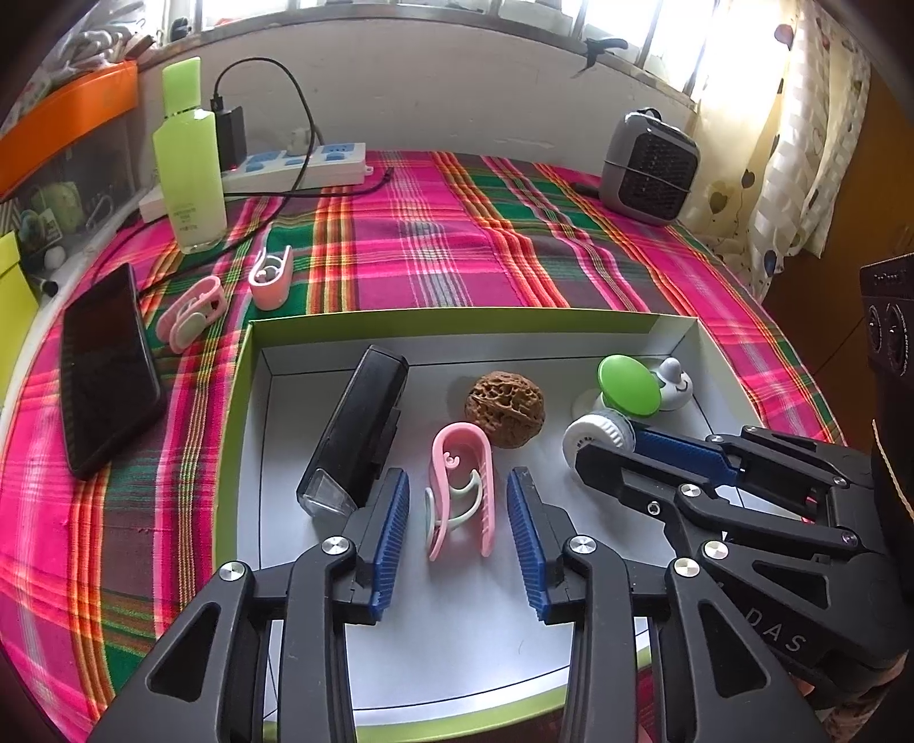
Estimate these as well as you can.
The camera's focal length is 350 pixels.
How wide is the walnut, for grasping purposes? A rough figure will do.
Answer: My estimate is 31 mm.
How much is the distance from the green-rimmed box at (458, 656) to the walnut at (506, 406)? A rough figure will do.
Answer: ~95 mm
